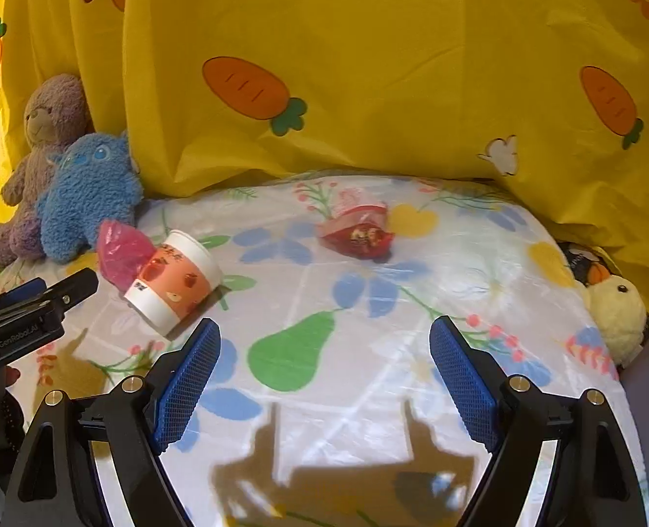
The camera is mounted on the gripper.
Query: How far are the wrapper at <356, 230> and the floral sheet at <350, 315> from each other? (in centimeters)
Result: About 8.8 cm.
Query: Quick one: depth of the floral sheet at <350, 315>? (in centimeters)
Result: About 26.4 cm.
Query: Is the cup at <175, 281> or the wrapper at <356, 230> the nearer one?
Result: The cup.
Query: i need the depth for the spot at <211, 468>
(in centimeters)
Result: About 16.4 cm.
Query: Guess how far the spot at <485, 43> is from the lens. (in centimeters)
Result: About 21.0 cm.
